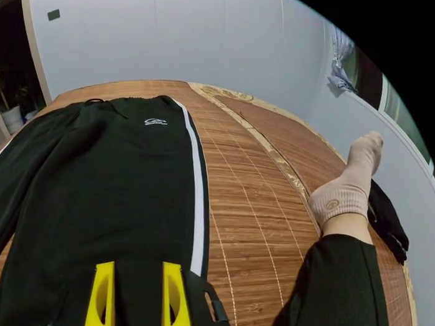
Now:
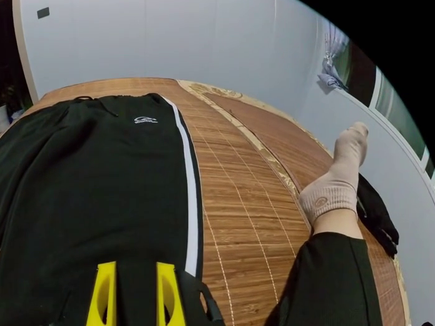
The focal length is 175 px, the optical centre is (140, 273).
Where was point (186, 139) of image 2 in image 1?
[195, 141]
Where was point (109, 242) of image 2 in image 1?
[116, 237]
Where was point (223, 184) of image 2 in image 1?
[230, 184]
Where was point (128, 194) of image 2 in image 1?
[136, 193]
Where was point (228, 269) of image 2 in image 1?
[232, 267]
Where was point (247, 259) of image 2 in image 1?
[252, 258]
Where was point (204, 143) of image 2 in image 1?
[213, 144]
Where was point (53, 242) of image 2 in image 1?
[62, 236]
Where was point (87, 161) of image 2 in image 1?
[97, 161]
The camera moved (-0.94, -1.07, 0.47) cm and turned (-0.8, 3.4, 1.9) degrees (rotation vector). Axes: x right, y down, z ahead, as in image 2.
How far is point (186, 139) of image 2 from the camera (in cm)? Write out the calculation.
Match in image 1: (195, 141)
Lens distortion: too large to triangulate
Estimated depth ≈ 35.1 cm
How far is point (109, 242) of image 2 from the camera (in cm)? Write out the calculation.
Match in image 1: (116, 237)
Lens distortion: small
With the camera's turn undone = (116, 237) rotated by (0.8, -3.4, -1.9) degrees = (104, 235)
Parallax in y = 235 - 242 = -7 px, too small to triangulate
Estimated depth ≈ 25.5 cm
